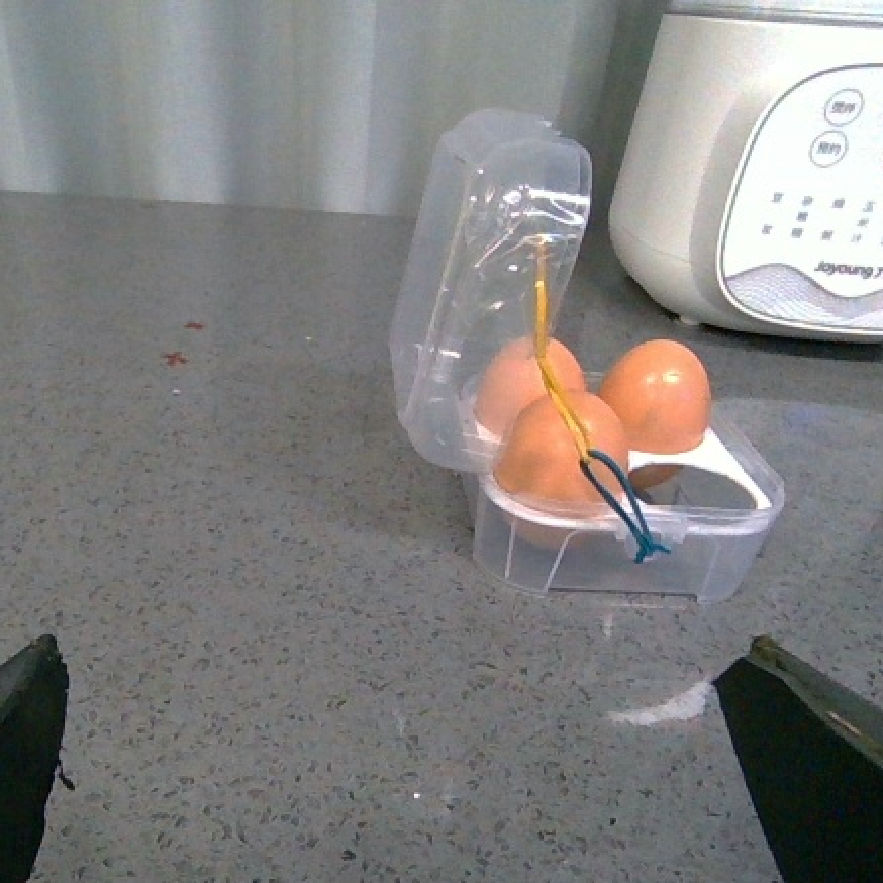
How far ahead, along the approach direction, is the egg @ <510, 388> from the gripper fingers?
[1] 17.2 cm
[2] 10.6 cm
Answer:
[1] 17.2 cm
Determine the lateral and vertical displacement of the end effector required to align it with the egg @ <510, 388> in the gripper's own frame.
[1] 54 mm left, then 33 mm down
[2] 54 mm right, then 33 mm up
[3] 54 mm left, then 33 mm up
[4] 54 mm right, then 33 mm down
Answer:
[4] 54 mm right, then 33 mm down
